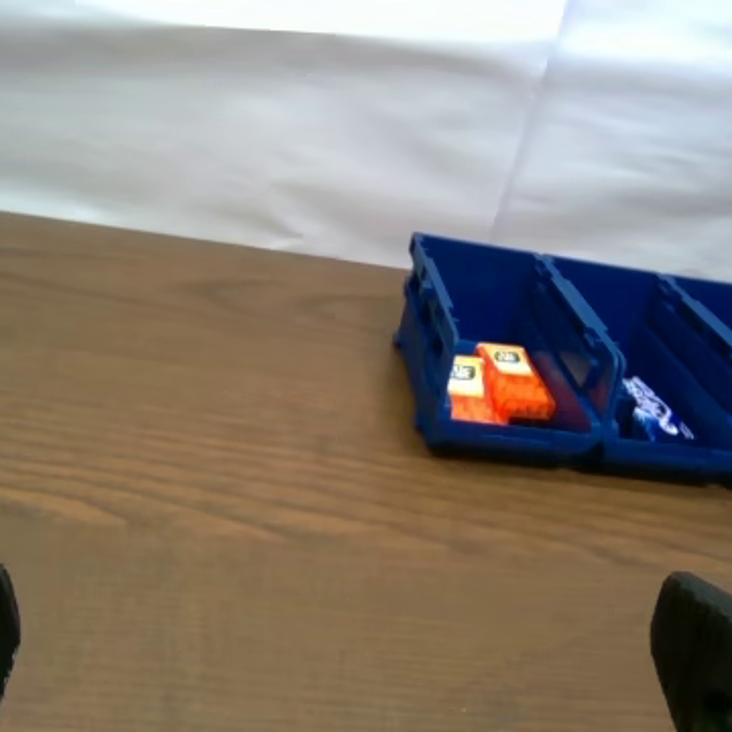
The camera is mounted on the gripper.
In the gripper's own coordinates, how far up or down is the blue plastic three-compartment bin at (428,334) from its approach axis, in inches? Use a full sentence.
The up/down offset of the blue plastic three-compartment bin at (428,334) from the tool axis, in the tool frame, is 3.6 inches down.

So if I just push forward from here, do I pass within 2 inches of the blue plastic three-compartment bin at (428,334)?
No.

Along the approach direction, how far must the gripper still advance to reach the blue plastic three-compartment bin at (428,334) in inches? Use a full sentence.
Along where the gripper points, the separation between its tips and the blue plastic three-compartment bin at (428,334) is 12.3 inches.

